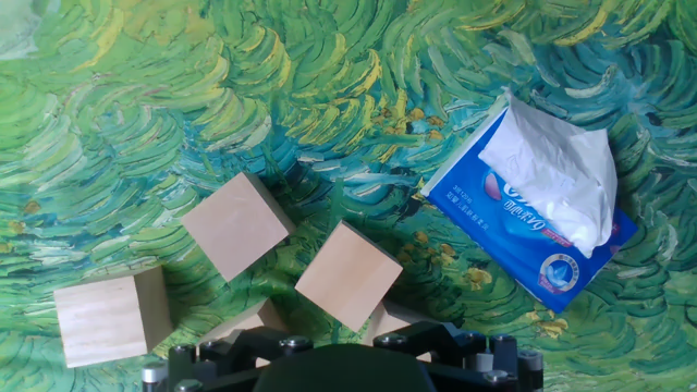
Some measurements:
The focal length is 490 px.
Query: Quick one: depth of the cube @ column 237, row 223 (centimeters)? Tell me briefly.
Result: The camera sees the cube @ column 237, row 223 at a depth of 36.6 centimeters.
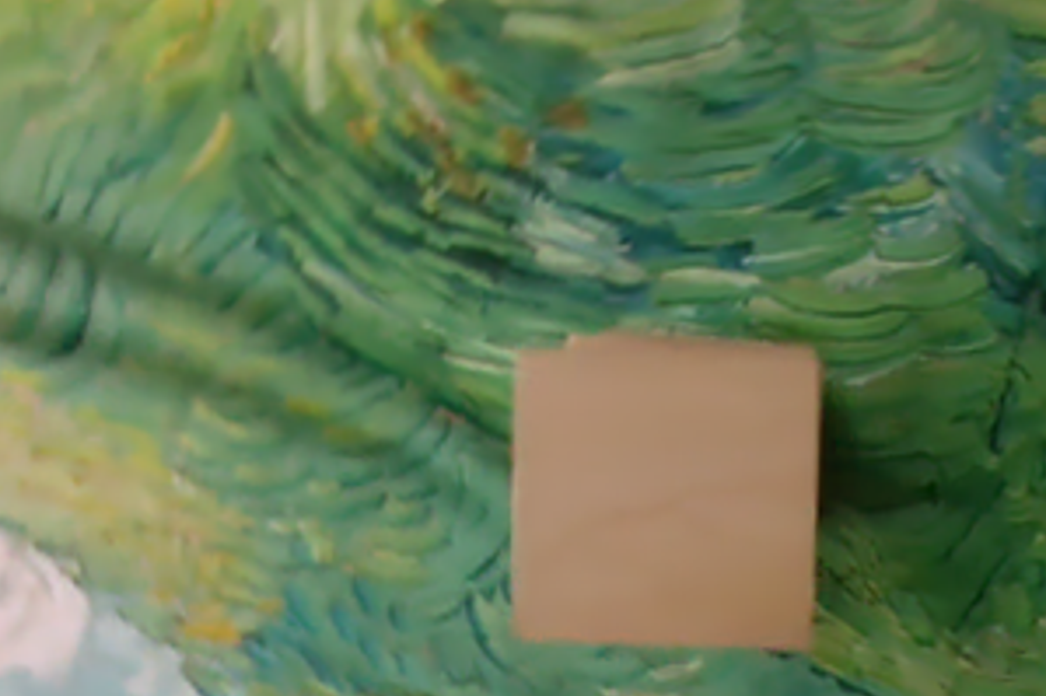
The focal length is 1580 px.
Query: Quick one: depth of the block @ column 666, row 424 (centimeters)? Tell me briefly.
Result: The camera sees the block @ column 666, row 424 at a depth of 30.9 centimeters.
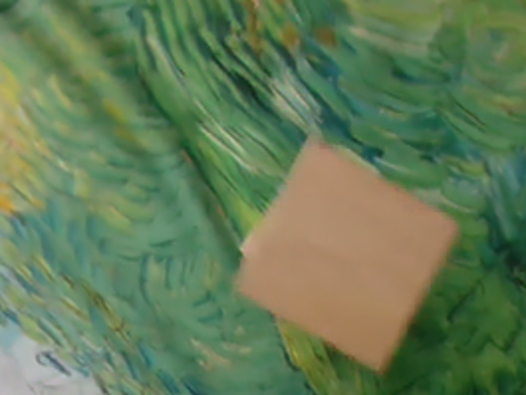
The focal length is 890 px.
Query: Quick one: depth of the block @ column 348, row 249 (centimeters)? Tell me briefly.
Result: The camera sees the block @ column 348, row 249 at a depth of 31.1 centimeters.
